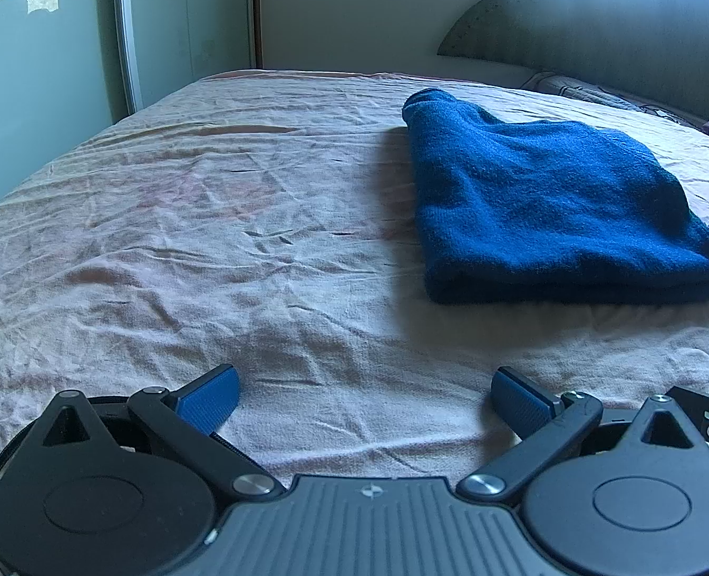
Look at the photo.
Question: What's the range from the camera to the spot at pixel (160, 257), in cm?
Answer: 20.6 cm

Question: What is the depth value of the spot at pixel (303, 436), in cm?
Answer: 12.9 cm

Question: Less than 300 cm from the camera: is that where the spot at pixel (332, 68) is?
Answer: yes

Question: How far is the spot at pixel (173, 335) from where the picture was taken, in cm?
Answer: 16.2 cm

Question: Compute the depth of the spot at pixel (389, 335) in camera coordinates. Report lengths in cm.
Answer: 16.3 cm

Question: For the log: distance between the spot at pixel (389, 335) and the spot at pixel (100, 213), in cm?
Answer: 23.8 cm

